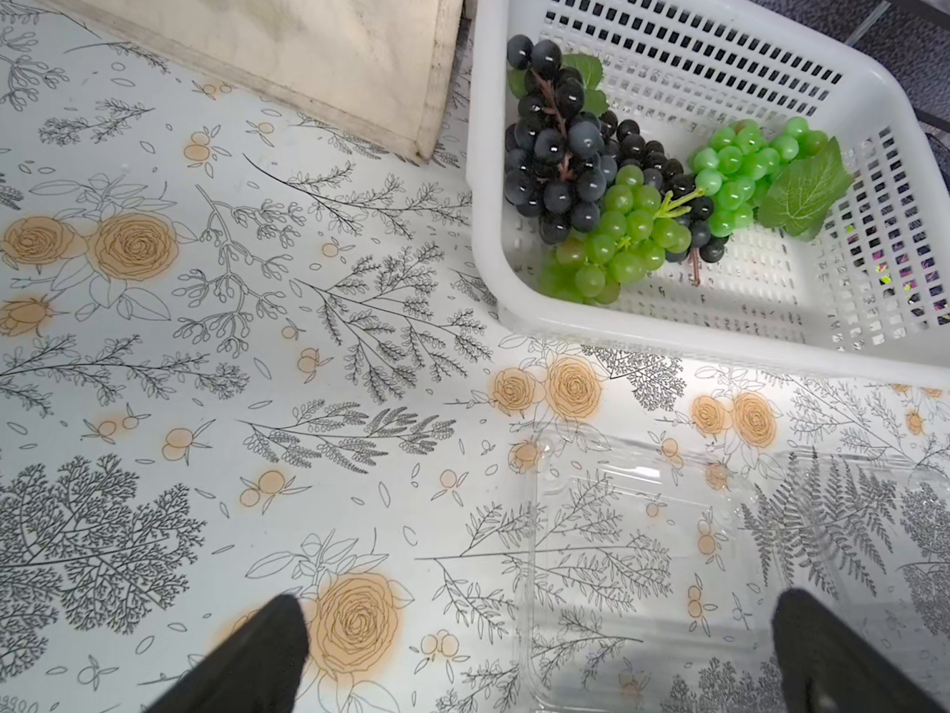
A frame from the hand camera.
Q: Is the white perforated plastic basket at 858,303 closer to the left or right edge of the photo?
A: right
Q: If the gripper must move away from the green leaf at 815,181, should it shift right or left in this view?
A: left
